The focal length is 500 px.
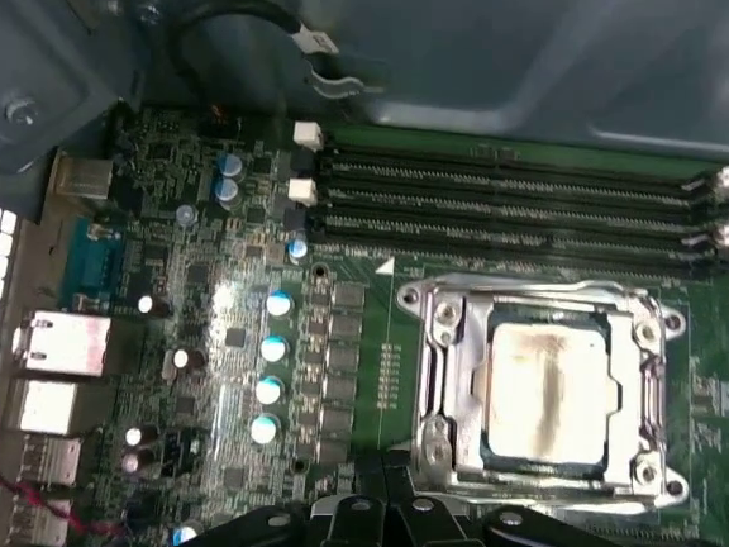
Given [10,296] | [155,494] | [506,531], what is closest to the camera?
[506,531]

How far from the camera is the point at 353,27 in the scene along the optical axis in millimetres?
140

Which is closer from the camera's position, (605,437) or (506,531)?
(506,531)

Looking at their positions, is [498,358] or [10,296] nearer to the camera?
[10,296]

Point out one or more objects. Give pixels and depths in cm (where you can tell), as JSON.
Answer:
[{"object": "cpu cover", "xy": [635, 400], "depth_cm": 16.9}, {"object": "thin metal lever", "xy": [528, 284], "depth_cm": 17.8}, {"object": "black cable", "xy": [246, 5]}]

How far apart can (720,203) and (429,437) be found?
12.8cm

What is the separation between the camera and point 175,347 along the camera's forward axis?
6.67 inches

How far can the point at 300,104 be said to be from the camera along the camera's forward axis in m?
0.179

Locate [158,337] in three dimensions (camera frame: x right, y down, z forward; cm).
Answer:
(-7.1, 2.2, 17.0)

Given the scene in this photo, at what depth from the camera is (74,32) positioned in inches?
4.37

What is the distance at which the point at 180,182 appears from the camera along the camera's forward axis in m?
0.180

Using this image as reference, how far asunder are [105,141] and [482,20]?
0.442 feet

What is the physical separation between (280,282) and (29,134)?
0.281 feet

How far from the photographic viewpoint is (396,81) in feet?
0.544

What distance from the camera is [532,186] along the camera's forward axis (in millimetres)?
186

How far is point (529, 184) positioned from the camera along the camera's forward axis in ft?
0.609

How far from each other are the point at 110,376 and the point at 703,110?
0.210m

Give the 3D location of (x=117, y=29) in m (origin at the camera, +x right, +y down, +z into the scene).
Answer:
(-0.064, -0.063, 0.126)
